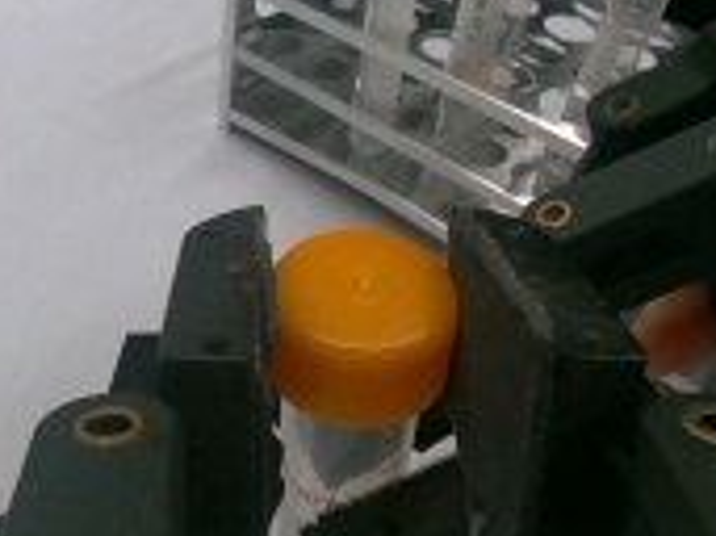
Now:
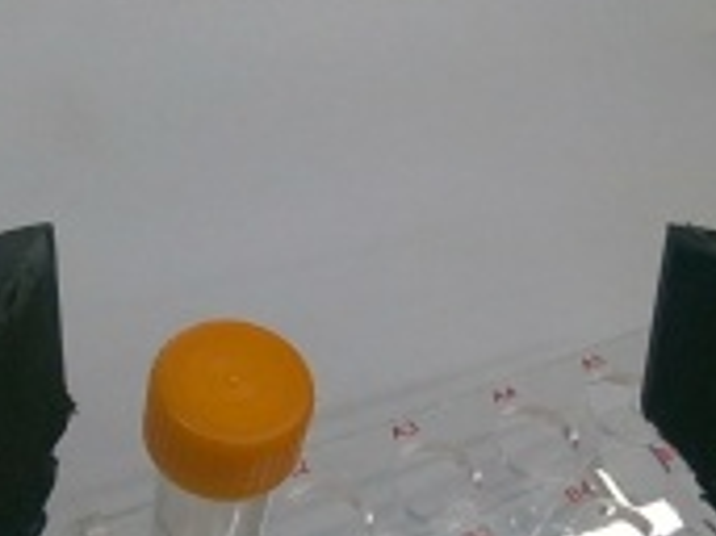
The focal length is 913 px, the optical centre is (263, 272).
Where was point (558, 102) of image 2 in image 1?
out of view
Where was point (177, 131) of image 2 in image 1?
out of view
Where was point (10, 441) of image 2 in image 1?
on the gripper
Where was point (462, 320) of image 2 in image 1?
out of view
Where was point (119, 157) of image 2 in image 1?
out of view
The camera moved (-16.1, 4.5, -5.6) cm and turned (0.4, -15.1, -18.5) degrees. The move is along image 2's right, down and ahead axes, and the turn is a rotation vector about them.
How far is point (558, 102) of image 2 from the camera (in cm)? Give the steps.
In image 1: out of view, so can't triangulate
Estimated depth ≈ 39.1 cm
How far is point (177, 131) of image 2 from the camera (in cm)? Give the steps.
In image 1: out of view, so can't triangulate
Estimated depth ≈ 34.3 cm
